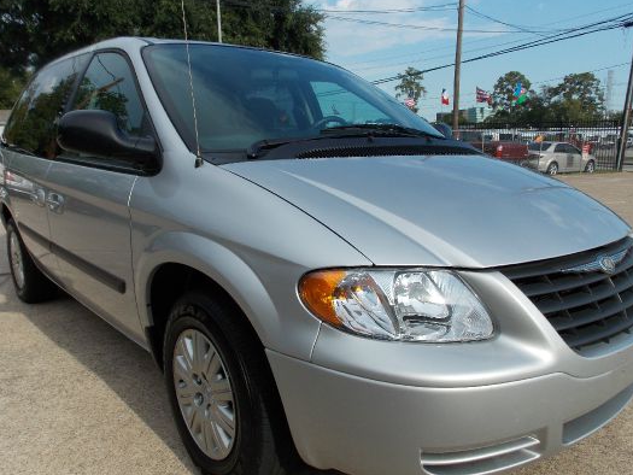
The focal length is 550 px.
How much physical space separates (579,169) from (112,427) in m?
22.5

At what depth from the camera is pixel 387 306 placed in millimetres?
1480

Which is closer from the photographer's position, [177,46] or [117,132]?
[117,132]

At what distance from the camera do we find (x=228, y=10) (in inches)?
929

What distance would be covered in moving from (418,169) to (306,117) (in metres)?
0.74

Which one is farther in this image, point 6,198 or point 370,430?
point 6,198

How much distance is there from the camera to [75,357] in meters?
3.18

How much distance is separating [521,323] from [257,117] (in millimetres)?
1441

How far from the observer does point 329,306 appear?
1.50m

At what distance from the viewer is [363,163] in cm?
213

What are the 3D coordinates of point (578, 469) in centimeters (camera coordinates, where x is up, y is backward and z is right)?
(-88, -205, 99)

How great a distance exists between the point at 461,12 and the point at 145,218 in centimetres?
1907

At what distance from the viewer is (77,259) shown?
2.82 meters

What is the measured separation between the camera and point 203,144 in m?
2.12

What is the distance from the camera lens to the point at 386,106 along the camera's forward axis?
3063 millimetres

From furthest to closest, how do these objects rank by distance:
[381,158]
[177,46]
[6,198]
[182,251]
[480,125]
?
[480,125] > [6,198] > [177,46] > [381,158] > [182,251]

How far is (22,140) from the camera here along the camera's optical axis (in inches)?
149

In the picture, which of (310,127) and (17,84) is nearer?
(310,127)

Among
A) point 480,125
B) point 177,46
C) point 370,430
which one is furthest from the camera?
point 480,125

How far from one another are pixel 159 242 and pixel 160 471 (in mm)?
877

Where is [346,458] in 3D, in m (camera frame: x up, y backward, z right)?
(-0.63, -1.55, 0.09)

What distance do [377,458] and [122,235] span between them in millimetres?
1415

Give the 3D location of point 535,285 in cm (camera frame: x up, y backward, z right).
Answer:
(-14, -158, 64)
